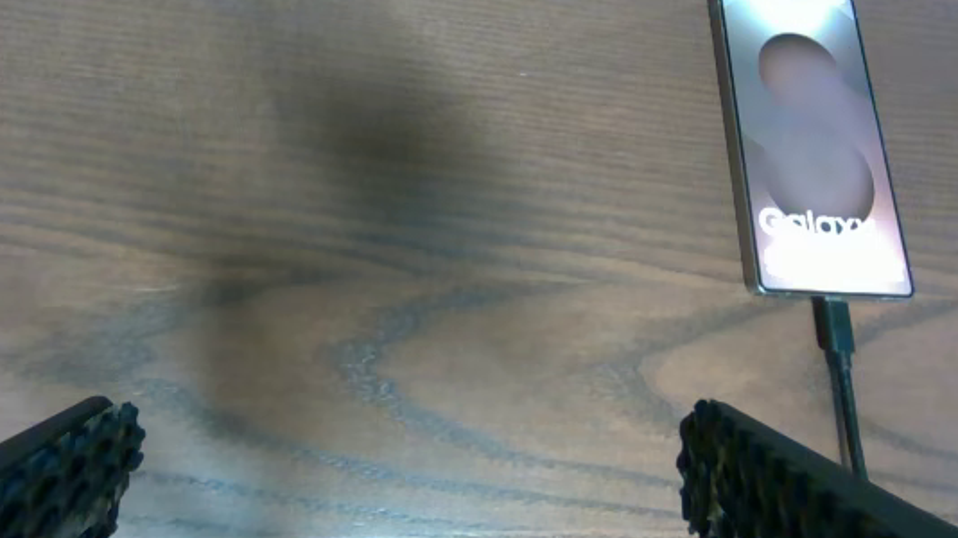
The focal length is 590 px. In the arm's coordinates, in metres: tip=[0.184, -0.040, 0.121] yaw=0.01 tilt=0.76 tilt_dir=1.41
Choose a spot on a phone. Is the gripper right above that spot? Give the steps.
Phone: pixel (818, 217)
Spot straight below the gripper: (350, 417)
Error right in the image: about 0.215 m
Error up in the image: about 0.090 m
Image right, in the arm's axes = (cos(yaw), sin(yaw)) = (cos(0.01), sin(0.01)) = (1.000, 0.010)
Image up, in the arm's axes = (-sin(yaw), cos(yaw)) = (-0.010, 1.000)
Move = error right * image right + error up * image up = 0.215 * (1.000, 0.010) + 0.090 * (-0.010, 1.000) = (0.214, 0.092) m
New position = tip + move = (0.184, -0.040) + (0.214, 0.092) = (0.398, 0.052) m
Length of the move = sqrt(0.214^2 + 0.092^2) = 0.233 m
Lined up (within 0.02 m)? 0.233 >= 0.02, so no
